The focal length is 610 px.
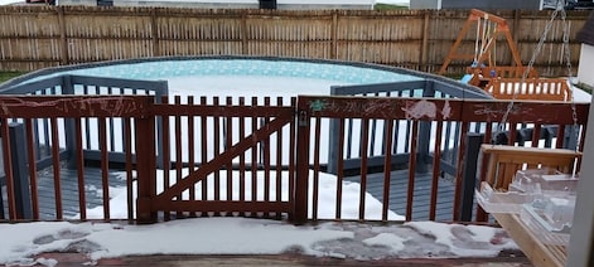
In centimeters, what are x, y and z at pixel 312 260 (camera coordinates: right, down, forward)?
(8, 64, 307)

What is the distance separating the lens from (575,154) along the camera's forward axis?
8.54ft

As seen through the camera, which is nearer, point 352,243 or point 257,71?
point 352,243

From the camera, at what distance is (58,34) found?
40.8 feet

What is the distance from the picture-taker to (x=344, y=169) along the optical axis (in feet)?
20.6

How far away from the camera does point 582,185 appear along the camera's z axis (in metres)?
0.95

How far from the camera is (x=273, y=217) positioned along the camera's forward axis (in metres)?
3.67

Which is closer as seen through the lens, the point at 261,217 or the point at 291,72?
the point at 261,217

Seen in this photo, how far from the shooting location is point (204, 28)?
42.0 feet

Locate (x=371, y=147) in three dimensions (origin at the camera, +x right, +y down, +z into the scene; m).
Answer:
(0.79, 0.15, 6.52)

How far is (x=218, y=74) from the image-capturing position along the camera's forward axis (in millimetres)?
12162

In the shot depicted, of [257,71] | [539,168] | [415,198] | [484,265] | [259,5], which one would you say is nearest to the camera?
[539,168]

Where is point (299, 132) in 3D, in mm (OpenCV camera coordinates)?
(13, -4, 3470)

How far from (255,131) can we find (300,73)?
28.3ft

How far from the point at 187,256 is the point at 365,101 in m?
1.30

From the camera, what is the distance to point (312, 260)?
3075 mm

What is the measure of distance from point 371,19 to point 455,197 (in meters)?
9.37

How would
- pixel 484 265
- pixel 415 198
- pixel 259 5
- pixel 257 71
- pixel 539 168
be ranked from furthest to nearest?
pixel 259 5 > pixel 257 71 > pixel 415 198 > pixel 484 265 > pixel 539 168

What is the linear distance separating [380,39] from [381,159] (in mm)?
6978

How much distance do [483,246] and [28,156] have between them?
263cm

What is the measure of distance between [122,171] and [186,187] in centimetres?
286

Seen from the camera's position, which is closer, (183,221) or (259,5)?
(183,221)

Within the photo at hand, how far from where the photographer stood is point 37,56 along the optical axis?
1251cm
